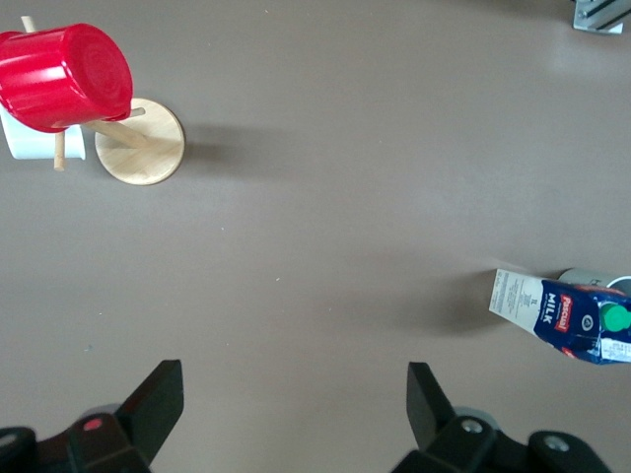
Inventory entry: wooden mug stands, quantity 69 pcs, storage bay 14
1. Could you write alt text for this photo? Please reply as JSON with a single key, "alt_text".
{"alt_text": "Overhead view of a grey surface with mugs on a wooden stand, a milk carton on the right, and two black gripper fingers at the bottom."}
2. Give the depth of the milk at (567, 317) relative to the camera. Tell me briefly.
It's roughly 466 mm from the lens.
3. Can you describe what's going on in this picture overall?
The view looks down on a plain grey surface, with two black gripper fingers reaching in from the bottom edge. A wooden stand holding mugs is at the upper left, and a carton lies at the right beside a pale, round-rimmed object. A bit of a metallic object also shows in the top right corner.
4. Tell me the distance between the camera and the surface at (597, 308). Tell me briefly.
It's about 427 mm away.
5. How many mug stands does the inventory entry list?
69 pcs
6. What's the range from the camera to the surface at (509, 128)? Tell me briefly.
That's 603 mm.
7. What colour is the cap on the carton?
The cap is green.
